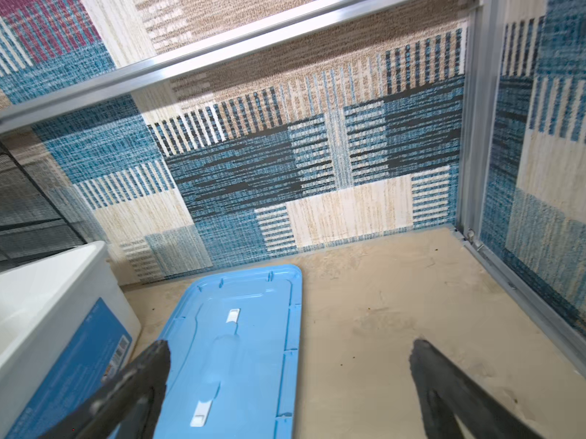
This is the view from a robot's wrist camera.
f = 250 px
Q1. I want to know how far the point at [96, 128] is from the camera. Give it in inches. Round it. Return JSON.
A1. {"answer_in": 18}

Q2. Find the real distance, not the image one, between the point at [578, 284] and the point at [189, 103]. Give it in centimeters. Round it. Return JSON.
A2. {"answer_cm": 62}

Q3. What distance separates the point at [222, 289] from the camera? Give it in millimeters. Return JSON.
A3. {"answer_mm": 497}

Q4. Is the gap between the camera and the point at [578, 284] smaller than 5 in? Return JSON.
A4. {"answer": false}

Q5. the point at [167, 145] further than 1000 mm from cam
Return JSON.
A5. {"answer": false}

